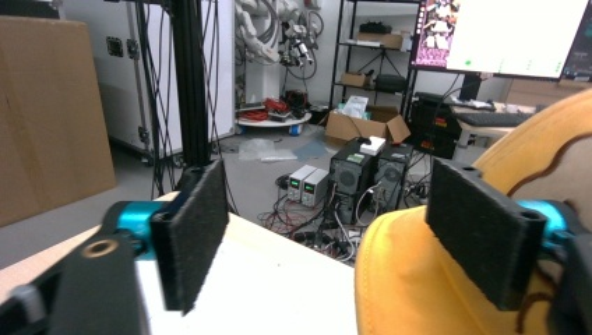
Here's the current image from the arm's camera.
Which is the more distant of the spot at pixel [345, 106] and the spot at pixel [548, 41]?

The spot at pixel [345, 106]

What's the 3D distance the spot at pixel [575, 28] to the spot at pixel [151, 176]? Give it in m. Round it.

2.2 m

At what distance from the camera does the spot at pixel [289, 184] appear? Give it in m. Round it.

1.8 m

Please determine how far apart the spot at pixel [345, 106] and the spot at pixel [289, 184] are. Give it in m. Round it.

1.1 m

Determine whether the spot at pixel [151, 176] is positioned at a distance of less than 0.93 m from the camera.

Nope

Report the depth value at the spot at pixel [289, 212]. Give it in m. Round it.

1.7 m

